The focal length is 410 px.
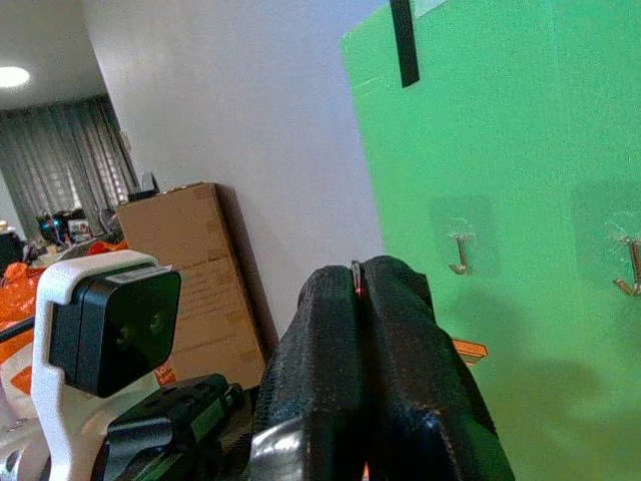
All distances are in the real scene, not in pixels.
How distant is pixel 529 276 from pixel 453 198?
68mm

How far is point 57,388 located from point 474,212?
9.08 inches

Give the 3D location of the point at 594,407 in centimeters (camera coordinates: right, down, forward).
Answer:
(15.0, 9.4, 21.9)

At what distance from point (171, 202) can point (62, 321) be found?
695 millimetres

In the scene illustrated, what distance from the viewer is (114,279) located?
0.14 m

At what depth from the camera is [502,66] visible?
0.694 feet

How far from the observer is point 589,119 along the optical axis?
0.18 meters

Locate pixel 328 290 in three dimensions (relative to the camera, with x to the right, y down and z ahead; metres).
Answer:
(0.002, 0.011, 0.084)

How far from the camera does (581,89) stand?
18.2 centimetres

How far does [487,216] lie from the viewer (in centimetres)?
24.8

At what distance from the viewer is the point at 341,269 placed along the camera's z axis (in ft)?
0.32

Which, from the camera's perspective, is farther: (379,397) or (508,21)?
(508,21)

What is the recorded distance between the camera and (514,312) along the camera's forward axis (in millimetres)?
250

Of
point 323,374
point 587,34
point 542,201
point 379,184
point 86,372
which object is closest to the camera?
point 323,374

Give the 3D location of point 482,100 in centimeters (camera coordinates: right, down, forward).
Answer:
(9.2, -7.6, 22.8)

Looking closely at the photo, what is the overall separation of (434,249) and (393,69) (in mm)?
131

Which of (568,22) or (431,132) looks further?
(431,132)

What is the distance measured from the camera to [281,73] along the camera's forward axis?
46.4cm

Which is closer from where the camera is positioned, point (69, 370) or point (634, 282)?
point (69, 370)

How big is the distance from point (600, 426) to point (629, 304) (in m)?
0.08

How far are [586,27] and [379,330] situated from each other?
181mm

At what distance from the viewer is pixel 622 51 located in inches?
6.48

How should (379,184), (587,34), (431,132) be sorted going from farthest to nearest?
(379,184), (431,132), (587,34)
